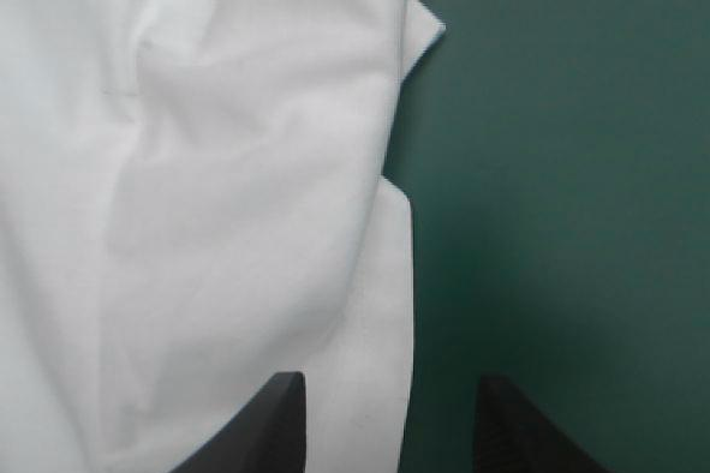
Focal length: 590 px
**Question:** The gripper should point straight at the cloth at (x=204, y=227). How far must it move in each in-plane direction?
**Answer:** Just 55 mm left and 19 mm up.

